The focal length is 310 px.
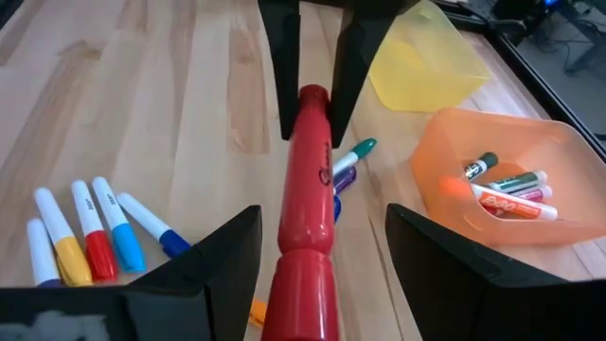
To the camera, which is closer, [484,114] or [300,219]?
[300,219]

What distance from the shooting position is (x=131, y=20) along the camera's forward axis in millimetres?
378

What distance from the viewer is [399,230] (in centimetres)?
9.7

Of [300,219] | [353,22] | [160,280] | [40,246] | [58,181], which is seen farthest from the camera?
[58,181]

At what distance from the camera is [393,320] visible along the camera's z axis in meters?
0.236

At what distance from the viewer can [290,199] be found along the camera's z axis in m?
0.095

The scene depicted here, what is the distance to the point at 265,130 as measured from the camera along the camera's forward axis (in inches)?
12.70

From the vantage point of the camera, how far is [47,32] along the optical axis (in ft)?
1.090

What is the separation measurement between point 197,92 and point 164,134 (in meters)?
0.067

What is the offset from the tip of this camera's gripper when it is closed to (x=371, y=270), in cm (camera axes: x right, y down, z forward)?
(4.9, 6.6, 14.8)

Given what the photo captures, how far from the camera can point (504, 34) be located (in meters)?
0.590

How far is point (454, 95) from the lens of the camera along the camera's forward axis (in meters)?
0.381

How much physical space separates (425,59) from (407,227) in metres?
0.467

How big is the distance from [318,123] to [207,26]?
355 mm

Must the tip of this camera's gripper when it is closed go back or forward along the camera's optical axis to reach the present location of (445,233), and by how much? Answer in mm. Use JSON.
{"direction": "back", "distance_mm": 27}

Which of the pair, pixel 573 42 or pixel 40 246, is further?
pixel 573 42

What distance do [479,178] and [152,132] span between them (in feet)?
1.149

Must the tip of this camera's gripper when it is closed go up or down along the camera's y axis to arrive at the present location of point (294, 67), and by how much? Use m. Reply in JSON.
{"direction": "up", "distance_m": 0.060}

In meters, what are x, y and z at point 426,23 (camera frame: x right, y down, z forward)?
(0.199, -0.230, 0.483)

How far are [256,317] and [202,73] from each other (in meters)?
0.266

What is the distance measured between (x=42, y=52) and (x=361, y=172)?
0.351 metres

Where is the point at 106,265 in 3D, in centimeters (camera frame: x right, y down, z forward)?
(-12.9, 6.4, 20.2)

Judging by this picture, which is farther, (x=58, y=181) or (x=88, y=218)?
(x=58, y=181)

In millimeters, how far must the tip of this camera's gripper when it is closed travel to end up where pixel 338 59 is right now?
69

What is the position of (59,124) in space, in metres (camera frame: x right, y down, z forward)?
(-0.213, -0.039, 0.268)

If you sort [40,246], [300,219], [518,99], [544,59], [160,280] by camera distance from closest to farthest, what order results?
[160,280] < [300,219] < [40,246] < [518,99] < [544,59]

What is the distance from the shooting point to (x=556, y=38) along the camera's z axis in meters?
2.981
